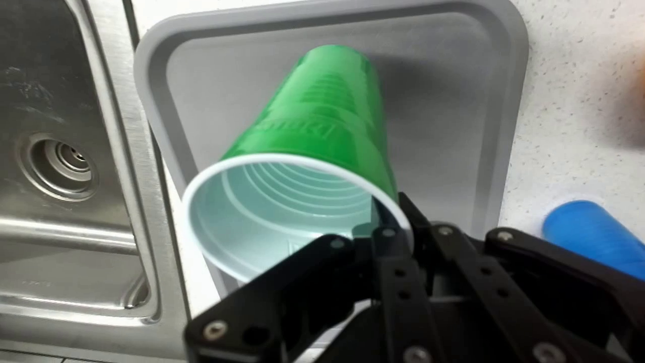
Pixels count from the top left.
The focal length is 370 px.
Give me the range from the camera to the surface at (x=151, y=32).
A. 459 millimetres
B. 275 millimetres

B.

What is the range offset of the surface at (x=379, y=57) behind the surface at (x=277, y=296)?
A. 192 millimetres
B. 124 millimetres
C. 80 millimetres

A.

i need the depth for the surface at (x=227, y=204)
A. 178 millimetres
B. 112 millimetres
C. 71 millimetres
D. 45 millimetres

A.

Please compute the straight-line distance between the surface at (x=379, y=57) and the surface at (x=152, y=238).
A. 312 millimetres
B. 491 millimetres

A.

